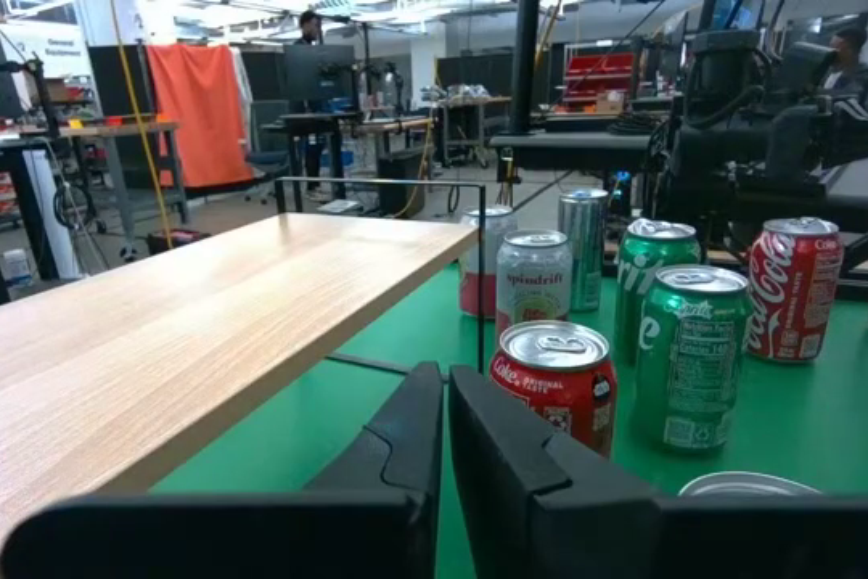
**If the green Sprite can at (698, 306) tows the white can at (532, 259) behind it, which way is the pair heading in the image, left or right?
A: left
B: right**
B

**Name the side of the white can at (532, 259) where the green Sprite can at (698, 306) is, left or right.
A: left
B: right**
B

